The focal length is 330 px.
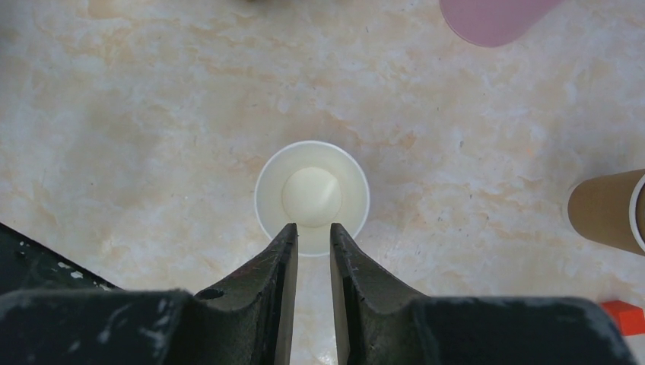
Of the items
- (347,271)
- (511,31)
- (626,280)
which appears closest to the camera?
(347,271)

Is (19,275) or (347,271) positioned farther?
(19,275)

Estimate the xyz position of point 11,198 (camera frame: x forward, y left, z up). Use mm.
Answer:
(332, 318, -14)

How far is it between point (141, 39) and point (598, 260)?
540mm

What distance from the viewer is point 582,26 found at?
35.7cm

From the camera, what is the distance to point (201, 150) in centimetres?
34.0

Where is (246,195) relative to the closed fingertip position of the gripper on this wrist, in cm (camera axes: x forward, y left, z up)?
(19.1, 7.5, 1.0)

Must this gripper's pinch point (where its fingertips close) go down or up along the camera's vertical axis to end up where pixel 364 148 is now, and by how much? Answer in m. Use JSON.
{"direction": "up", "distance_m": 0.058}

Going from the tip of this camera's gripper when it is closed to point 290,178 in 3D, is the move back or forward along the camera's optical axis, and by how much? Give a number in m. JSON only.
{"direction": "forward", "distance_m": 0.192}

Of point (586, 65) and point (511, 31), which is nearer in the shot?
point (511, 31)

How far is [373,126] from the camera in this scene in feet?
1.134

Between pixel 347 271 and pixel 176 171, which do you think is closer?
pixel 347 271

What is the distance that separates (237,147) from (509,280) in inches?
12.50

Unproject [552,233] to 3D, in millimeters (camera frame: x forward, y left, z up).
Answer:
(348, -246, -52)

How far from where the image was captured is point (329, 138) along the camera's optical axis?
34.4 centimetres

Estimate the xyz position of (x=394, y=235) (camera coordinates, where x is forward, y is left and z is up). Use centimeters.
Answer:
(34.3, -7.5, -5.3)

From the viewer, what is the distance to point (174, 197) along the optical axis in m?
0.337

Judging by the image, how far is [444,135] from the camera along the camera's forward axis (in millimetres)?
348

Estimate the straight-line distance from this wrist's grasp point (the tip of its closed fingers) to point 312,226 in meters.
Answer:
0.191

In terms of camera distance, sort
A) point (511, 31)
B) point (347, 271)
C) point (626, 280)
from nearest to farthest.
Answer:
point (347, 271) < point (511, 31) < point (626, 280)

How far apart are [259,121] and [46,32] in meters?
0.241

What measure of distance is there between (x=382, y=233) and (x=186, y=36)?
0.290m

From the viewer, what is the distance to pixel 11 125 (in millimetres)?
334

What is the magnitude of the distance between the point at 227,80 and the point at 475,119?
0.871 feet

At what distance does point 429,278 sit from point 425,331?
1.109 feet

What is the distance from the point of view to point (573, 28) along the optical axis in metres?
0.357

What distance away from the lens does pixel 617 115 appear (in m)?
0.355
